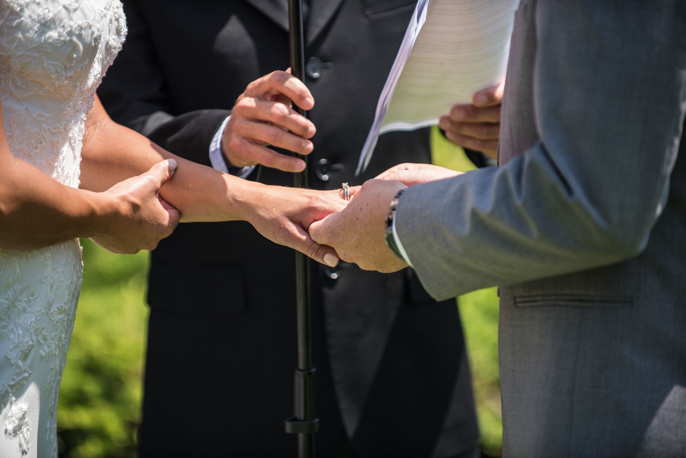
**Question:** how far away is the suit pocket flap at (572,301) from the camera in this shot
**Answer:** around 102.1 cm

